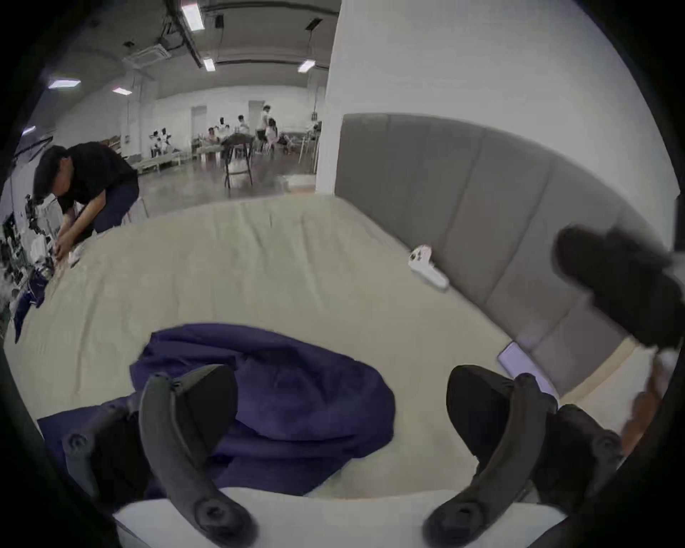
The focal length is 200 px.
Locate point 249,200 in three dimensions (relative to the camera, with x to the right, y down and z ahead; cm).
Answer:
(-35.8, -28.6, 69.7)

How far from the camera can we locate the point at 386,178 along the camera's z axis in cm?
57.4

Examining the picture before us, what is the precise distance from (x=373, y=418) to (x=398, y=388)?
71 mm

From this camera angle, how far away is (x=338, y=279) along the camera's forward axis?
0.416 m

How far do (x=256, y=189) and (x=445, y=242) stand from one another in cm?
257.3

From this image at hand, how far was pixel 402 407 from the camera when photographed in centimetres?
23.5

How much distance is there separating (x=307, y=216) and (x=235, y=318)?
1.378ft

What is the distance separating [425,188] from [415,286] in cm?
25.4

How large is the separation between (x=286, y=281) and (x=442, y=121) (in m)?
0.516

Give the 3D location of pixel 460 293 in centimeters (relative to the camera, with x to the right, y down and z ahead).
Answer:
(28.5, 4.6, 44.1)

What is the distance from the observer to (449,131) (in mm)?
350

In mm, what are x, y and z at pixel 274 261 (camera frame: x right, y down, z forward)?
(-149, -29, 428)

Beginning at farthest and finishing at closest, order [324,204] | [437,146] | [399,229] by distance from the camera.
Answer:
1. [324,204]
2. [399,229]
3. [437,146]

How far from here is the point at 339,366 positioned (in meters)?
0.238

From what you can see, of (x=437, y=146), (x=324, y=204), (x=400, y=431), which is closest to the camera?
(x=400, y=431)

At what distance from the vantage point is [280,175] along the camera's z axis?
2988mm

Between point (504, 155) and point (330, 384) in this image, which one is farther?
point (504, 155)

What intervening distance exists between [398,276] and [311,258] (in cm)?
20.3

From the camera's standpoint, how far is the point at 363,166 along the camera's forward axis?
657 millimetres

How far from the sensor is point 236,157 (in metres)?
2.256

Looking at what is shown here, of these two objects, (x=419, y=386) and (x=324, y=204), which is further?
(x=324, y=204)

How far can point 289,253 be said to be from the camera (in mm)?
461

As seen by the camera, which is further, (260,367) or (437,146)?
(437,146)
